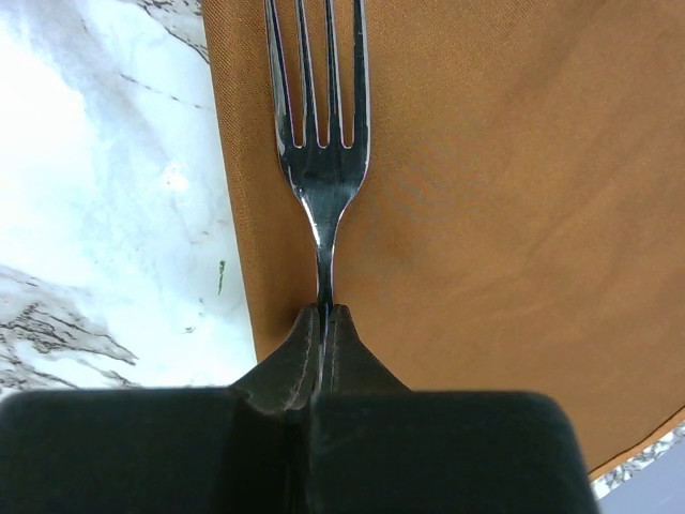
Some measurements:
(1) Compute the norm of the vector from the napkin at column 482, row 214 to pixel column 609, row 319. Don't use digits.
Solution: nine centimetres
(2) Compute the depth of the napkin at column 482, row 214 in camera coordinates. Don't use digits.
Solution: fifteen centimetres
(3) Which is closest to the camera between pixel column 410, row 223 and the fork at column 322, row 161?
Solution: the fork at column 322, row 161
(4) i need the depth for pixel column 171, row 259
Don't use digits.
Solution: fourteen centimetres
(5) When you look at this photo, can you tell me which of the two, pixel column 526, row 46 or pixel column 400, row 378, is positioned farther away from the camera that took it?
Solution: pixel column 400, row 378
